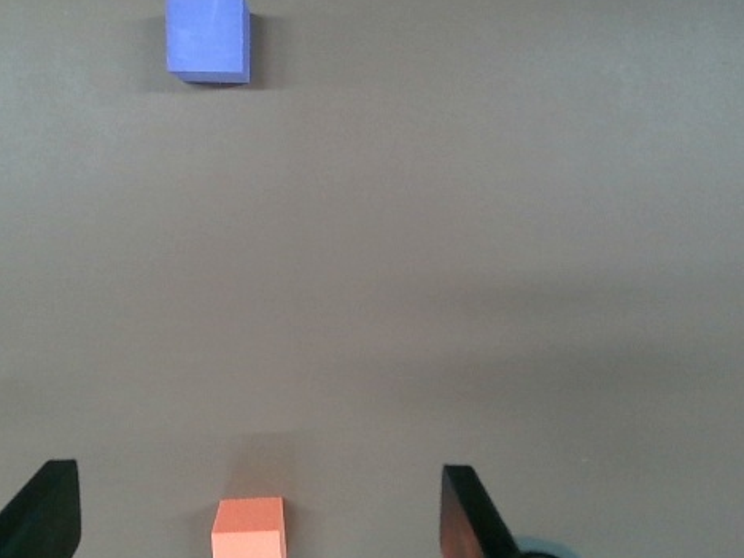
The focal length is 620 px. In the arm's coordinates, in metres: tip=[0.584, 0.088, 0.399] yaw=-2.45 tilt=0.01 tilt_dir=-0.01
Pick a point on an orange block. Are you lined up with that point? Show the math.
Orange block: at (247, 536)
Going straight down, the gripper lands at: (293, 269)
Gap right in the image: about -0.045 m
Gap up in the image: about -0.230 m
Image right, in the arm's axes = (cos(yaw), sin(yaw)) = (cos(-2.45), sin(-2.45)) = (-0.770, -0.638)
Image up, in the arm's axes = (-sin(yaw), cos(yaw)) = (0.638, -0.770)
Move = gap right * image right + gap up * image up = -0.045 * (-0.770, -0.638) + (-0.230) * (0.638, -0.770) = (-0.112, 0.206) m
Goal = tip + move = (0.584, 0.088) + (-0.112, 0.206) = (0.472, 0.294) m
Distance to move = sqrt((-0.112)^2 + 0.206^2) = 0.234 m
Lined up (within 0.02 m)? 0.234 >= 0.02, so no
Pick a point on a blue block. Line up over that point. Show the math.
Blue block: at (209, 23)
Going straight down, the gripper lands at: (293, 269)
Gap right in the image: about -0.060 m
Gap up in the image: about 0.202 m
Image right, in the arm's axes = (cos(yaw), sin(yaw)) = (cos(-2.45), sin(-2.45)) = (-0.770, -0.638)
Image up, in the arm's axes = (-sin(yaw), cos(yaw)) = (0.638, -0.770)
Move = gap right * image right + gap up * image up = -0.060 * (-0.770, -0.638) + 0.202 * (0.638, -0.770) = (0.175, -0.117) m
Goal = tip + move = (0.584, 0.088) + (0.175, -0.117) = (0.759, -0.029) m
Distance to move = sqrt(0.175^2 + (-0.117)^2) = 0.211 m
Already lined up (within 0.02 m)? 0.211 >= 0.02, so no
